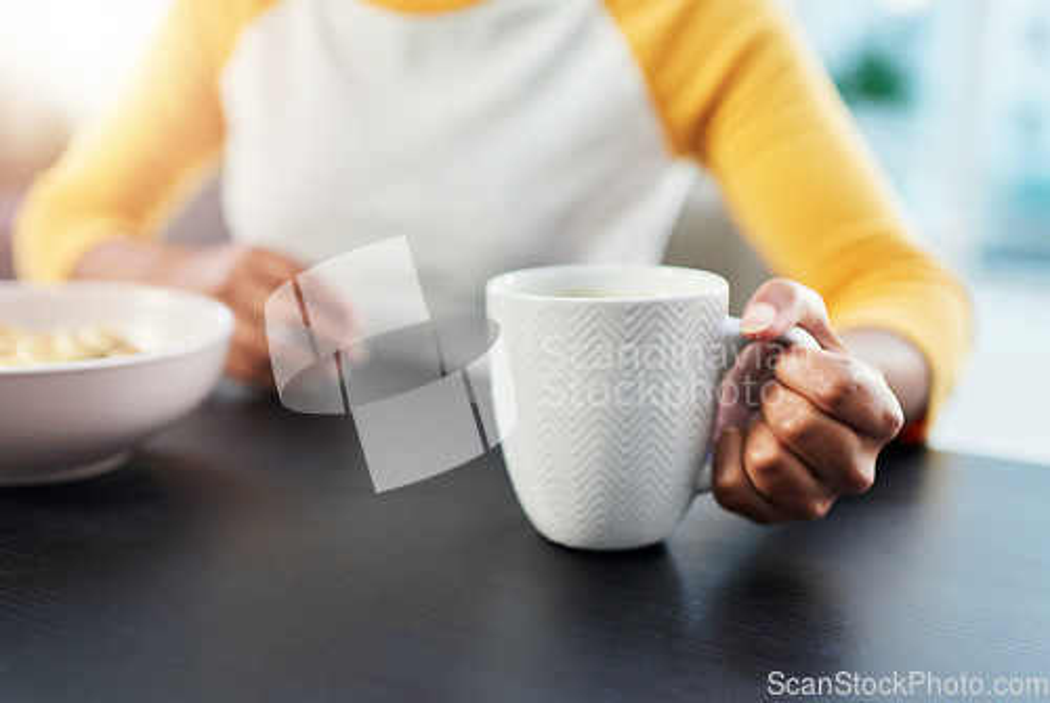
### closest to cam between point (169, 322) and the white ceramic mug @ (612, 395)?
the white ceramic mug @ (612, 395)

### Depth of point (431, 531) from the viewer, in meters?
0.571m

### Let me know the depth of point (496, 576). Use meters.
0.530m

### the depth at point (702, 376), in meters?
0.525m

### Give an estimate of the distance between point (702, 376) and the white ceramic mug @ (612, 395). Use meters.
0.036m

